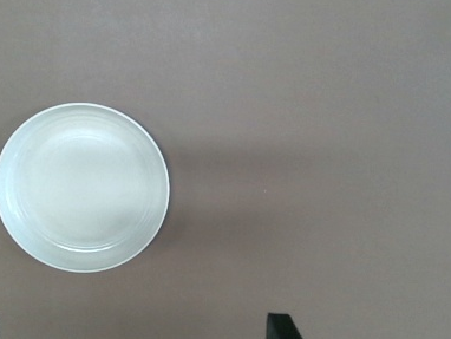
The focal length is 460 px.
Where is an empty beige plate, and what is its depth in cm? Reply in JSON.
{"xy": [83, 187], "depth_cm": 54.1}
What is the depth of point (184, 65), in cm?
52.3
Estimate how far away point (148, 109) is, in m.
0.53
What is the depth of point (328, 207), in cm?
55.3
